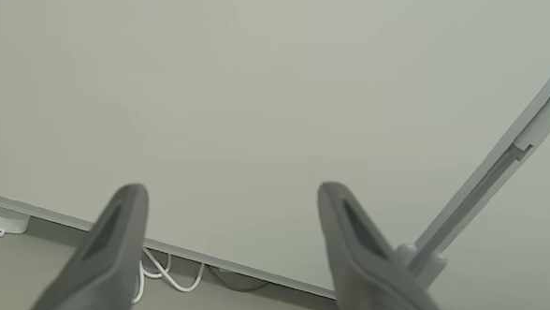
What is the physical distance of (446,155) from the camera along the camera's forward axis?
80.5cm

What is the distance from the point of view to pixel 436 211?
86.7 centimetres

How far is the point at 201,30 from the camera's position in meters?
0.63

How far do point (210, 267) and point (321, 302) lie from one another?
0.27 metres

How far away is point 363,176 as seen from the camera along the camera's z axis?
800 mm

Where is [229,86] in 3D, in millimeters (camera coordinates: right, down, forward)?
(-67, -102, 681)

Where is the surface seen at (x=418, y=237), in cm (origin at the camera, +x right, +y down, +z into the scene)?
(27.7, 15.9, 89.4)

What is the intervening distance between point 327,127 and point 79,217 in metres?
0.44

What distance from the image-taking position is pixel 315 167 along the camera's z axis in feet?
2.54

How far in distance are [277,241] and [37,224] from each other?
44.1 cm

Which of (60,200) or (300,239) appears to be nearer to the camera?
(60,200)

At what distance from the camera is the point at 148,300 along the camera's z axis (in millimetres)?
785

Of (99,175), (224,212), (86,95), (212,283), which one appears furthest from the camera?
(212,283)

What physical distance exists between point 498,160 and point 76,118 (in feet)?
2.35

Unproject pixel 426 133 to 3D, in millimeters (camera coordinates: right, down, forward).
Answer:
(251, -36, 777)

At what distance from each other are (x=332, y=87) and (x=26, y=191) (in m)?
0.52

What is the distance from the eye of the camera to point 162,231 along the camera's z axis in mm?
790

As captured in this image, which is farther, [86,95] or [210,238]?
[210,238]

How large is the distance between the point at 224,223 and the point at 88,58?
357 millimetres

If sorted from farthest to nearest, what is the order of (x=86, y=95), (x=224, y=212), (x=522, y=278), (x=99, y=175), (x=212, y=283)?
(x=522, y=278), (x=212, y=283), (x=224, y=212), (x=99, y=175), (x=86, y=95)

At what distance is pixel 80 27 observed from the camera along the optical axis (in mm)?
604

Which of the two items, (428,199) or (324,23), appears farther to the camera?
(428,199)

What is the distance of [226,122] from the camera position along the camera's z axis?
70.8 centimetres
